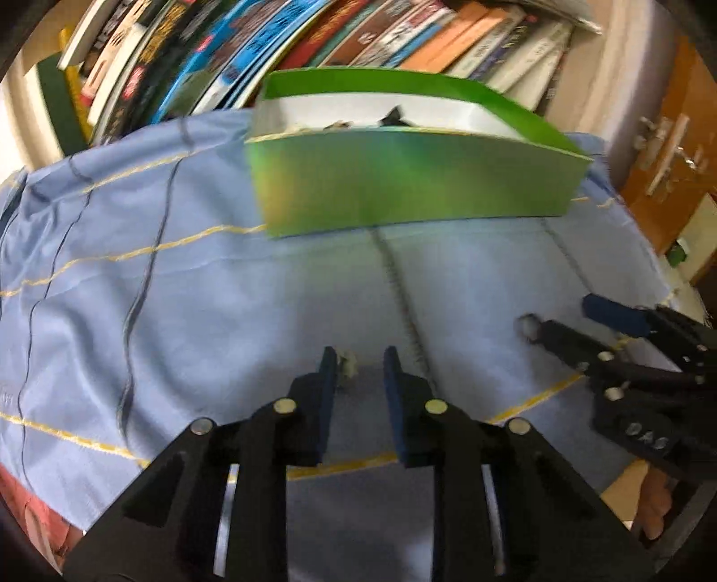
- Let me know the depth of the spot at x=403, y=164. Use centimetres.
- Roughly 15 cm
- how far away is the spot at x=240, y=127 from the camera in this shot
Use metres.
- Roughly 0.26 m
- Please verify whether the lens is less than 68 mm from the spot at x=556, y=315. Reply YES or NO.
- NO
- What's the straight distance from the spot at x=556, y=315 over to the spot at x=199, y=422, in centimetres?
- Roughly 21 cm
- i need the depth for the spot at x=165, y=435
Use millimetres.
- Roughly 96 mm
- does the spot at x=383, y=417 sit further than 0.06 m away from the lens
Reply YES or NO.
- YES
